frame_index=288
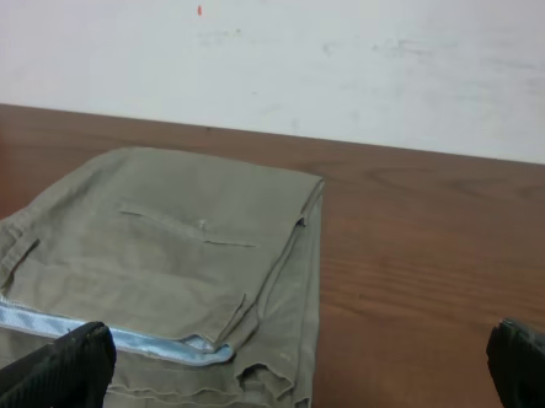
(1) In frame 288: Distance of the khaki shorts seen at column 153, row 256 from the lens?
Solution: around 12.7 inches
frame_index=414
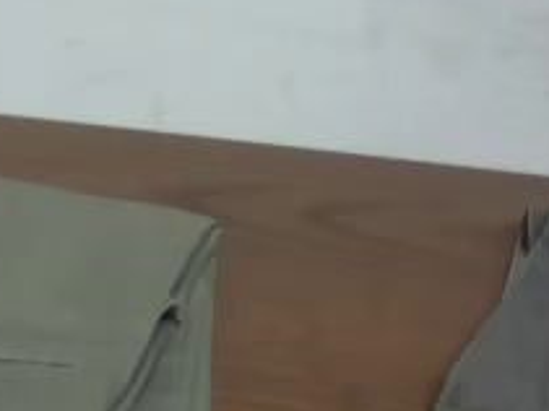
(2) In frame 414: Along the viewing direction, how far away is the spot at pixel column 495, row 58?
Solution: around 23.2 inches
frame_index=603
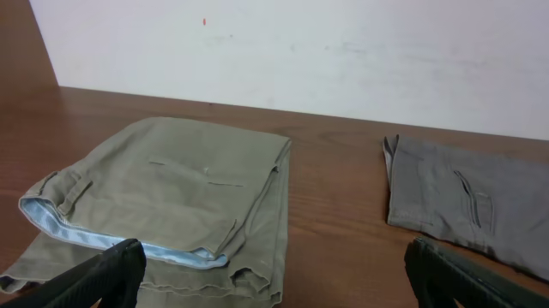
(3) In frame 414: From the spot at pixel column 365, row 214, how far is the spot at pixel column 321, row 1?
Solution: around 5.6 inches
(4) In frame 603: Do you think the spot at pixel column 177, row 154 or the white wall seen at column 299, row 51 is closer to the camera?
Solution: the spot at pixel column 177, row 154
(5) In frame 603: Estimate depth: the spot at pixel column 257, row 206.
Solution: around 12.8 inches
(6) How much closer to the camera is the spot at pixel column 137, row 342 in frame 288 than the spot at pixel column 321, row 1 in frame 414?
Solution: 12.1 inches
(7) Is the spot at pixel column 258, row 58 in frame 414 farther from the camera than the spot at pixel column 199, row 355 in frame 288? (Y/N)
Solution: Y
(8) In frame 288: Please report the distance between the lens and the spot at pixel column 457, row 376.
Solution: around 10.6 inches
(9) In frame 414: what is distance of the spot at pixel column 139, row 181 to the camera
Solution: around 21.1 inches
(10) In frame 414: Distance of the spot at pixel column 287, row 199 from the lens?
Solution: around 21.4 inches
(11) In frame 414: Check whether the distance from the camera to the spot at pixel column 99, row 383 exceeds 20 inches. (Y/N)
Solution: N
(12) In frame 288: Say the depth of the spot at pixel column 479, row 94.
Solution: around 20.8 inches
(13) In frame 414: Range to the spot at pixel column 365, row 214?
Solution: around 21.3 inches
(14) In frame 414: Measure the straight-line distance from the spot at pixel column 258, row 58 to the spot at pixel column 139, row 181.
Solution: around 4.7 inches
